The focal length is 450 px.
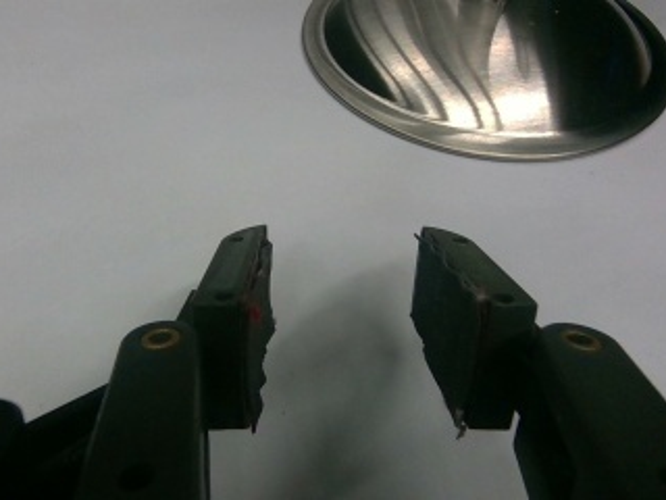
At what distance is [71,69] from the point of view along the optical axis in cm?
17.6

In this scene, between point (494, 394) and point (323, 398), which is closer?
point (494, 394)

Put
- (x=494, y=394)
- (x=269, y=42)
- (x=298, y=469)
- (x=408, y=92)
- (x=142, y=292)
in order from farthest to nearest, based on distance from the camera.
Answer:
(x=269, y=42), (x=408, y=92), (x=142, y=292), (x=298, y=469), (x=494, y=394)

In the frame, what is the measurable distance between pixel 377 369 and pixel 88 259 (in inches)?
3.44

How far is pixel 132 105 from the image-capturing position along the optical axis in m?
0.165

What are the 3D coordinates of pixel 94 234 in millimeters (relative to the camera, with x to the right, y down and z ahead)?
(-72, -5, 131)

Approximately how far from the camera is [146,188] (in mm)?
142

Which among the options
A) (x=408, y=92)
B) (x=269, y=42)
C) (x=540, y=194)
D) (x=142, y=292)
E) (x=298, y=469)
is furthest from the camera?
(x=269, y=42)

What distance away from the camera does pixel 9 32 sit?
0.625 feet

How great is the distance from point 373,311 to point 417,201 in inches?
1.64

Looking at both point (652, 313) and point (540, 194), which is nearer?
point (652, 313)

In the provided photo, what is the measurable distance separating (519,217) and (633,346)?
46mm

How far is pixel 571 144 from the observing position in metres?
0.157

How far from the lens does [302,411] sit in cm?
10.6

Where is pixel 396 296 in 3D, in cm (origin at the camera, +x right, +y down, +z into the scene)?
(1.7, 1.3, 12.4)

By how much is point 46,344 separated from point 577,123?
0.589ft

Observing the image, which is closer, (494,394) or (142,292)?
(494,394)

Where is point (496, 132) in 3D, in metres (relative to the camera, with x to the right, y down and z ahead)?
(0.055, -0.040, 0.158)

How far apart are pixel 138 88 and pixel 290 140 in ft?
0.221

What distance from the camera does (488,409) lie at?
75mm

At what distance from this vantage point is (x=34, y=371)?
0.107 meters

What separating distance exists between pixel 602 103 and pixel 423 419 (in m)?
0.134

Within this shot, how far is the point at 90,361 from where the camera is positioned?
110 millimetres
